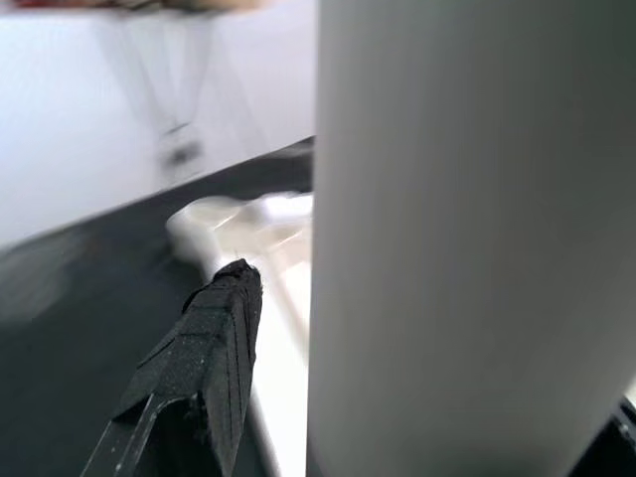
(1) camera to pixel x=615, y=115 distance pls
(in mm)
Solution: It's about 34 mm away.
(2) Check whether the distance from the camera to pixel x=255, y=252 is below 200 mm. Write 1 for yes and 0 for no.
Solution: 0
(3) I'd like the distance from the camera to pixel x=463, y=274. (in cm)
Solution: The camera is 4.3 cm from pixel x=463, y=274.
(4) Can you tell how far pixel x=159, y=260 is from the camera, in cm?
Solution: The depth is 39.9 cm.
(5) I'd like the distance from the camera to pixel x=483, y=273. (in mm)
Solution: Somewhere near 42 mm.
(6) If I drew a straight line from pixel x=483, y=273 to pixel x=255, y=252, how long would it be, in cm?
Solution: Roughly 34.6 cm.
